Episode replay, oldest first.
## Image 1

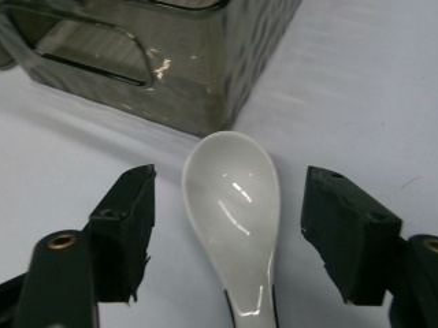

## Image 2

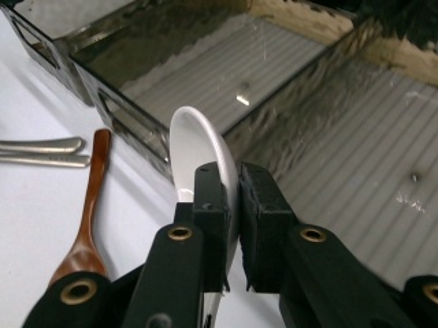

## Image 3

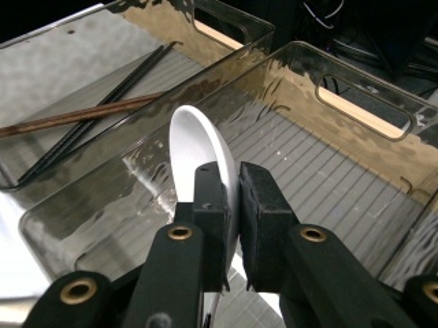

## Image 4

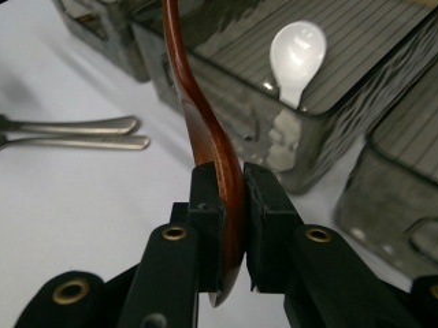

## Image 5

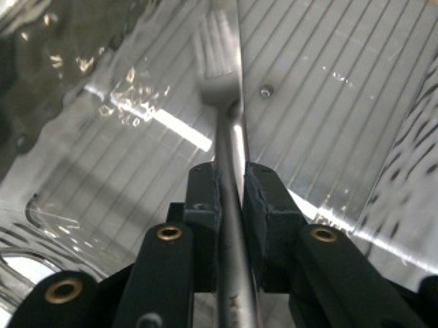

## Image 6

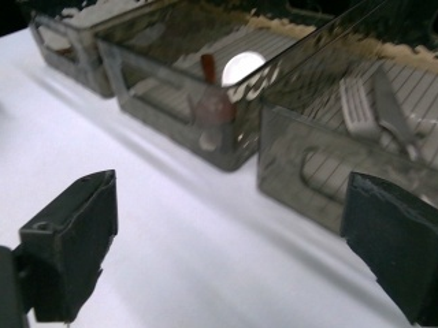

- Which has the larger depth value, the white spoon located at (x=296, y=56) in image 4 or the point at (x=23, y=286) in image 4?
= white spoon located at (x=296, y=56) in image 4
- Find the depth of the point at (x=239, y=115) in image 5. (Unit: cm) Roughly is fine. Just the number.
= 16
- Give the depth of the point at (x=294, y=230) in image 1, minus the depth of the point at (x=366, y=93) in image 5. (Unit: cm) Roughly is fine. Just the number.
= -4
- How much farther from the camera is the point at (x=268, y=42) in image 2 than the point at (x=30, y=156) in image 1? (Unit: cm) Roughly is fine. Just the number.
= 18
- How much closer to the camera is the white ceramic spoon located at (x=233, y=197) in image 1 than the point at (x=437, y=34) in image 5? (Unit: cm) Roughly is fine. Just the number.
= 5
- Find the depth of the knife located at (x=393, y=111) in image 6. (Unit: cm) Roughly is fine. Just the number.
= 28
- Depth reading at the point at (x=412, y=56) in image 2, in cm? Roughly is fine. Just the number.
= 30
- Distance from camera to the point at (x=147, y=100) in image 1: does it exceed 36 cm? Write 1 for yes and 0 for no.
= 0
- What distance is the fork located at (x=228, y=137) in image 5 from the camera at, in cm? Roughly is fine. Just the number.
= 15
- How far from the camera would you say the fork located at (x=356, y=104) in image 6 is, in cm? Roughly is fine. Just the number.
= 28
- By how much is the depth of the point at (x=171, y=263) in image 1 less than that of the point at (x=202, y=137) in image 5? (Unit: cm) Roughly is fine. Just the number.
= 3
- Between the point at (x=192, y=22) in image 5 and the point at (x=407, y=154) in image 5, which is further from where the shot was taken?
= point at (x=192, y=22) in image 5
